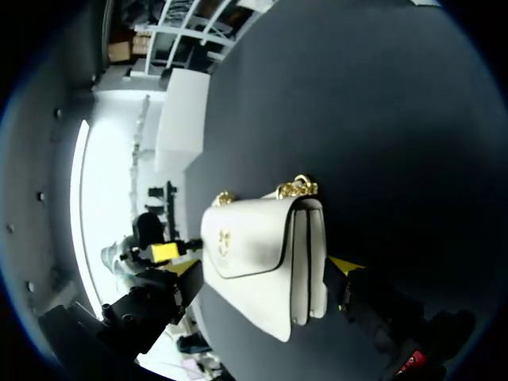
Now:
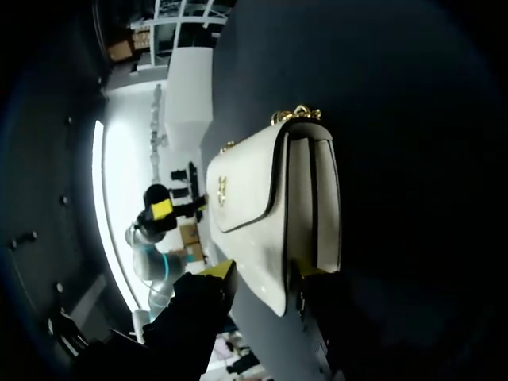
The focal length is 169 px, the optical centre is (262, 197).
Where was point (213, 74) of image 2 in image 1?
[207, 104]
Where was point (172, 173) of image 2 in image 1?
[149, 189]
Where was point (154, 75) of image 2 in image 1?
[145, 84]
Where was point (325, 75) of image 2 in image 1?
[323, 155]
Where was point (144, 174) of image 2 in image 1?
[121, 186]
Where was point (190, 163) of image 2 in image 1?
[169, 182]
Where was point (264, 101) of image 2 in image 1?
[263, 157]
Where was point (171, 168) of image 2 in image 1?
[149, 184]
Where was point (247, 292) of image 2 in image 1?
[227, 318]
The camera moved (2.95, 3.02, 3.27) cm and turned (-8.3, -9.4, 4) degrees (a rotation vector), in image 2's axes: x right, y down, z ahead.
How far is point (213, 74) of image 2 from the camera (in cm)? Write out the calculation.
Same point in image 1: (207, 104)
Lens distortion: too large to triangulate
Estimated depth ≈ 40.7 cm
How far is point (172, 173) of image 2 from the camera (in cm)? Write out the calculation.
Same point in image 1: (149, 189)
Lens distortion: too large to triangulate
Estimated depth ≈ 188.4 cm
